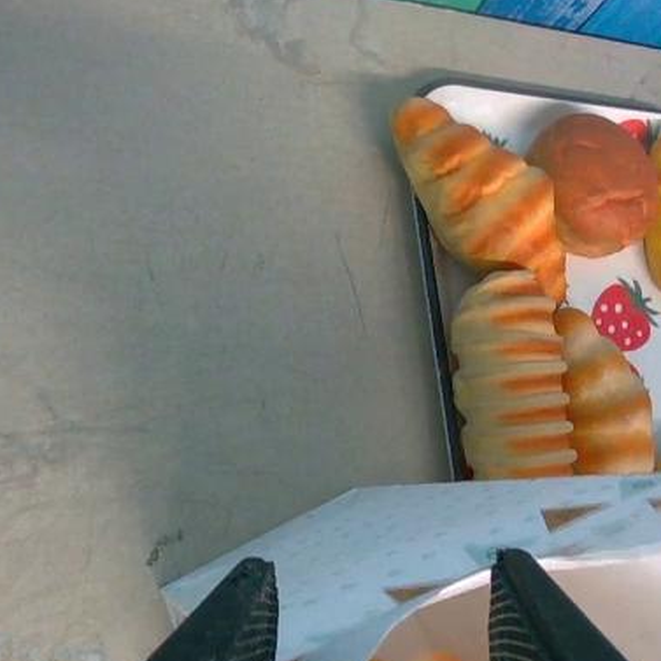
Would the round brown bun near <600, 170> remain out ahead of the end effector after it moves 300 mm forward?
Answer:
yes
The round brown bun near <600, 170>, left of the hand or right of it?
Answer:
right
